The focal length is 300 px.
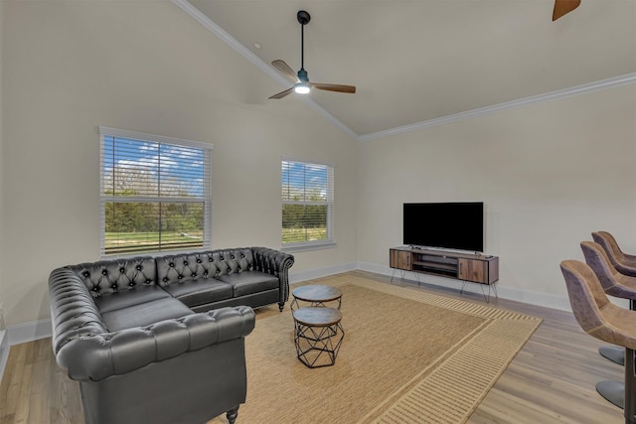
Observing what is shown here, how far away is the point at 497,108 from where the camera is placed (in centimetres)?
474

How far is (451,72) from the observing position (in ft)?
14.0

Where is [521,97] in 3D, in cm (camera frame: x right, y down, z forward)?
(304, -171, 443)

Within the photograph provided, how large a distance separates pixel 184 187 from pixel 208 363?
10.6 feet

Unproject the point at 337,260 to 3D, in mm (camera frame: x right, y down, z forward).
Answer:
(423, 1062, 6453)

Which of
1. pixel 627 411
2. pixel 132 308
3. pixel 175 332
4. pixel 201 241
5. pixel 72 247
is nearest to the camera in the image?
pixel 175 332

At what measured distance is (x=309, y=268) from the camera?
5906 millimetres

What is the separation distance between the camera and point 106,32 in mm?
3648

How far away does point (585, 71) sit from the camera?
147 inches

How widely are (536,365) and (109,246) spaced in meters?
4.87

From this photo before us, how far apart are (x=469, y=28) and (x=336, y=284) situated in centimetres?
431

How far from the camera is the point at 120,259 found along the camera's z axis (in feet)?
11.6

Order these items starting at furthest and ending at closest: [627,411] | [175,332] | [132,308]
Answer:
[132,308], [627,411], [175,332]

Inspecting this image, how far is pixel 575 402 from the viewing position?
217 cm

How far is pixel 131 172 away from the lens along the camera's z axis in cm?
392

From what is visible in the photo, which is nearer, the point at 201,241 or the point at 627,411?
the point at 627,411

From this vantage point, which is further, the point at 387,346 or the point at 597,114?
the point at 597,114

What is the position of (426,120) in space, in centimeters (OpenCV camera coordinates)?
(205, -172, 557)

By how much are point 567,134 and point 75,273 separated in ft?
20.7

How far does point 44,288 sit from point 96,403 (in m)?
2.78

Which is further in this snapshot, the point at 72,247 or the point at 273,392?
the point at 72,247

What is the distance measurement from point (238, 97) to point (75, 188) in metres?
2.64

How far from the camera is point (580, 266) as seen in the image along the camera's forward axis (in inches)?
84.7
